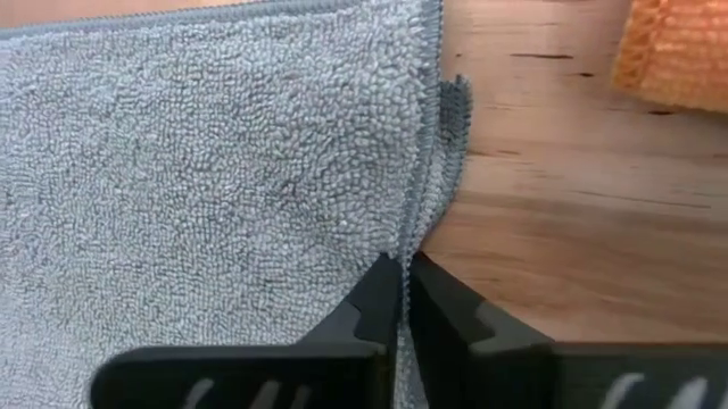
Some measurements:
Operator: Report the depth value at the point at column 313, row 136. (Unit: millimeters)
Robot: 98 millimeters.
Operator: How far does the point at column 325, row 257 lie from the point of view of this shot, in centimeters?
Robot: 10.4 centimeters.
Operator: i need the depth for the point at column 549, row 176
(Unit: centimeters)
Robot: 8.5 centimeters.
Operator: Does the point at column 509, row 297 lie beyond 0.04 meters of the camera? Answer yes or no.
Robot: Yes.
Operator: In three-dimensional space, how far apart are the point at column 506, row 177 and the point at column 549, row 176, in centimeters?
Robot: 0.9 centimeters.
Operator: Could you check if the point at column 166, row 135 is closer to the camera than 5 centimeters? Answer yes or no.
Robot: No.
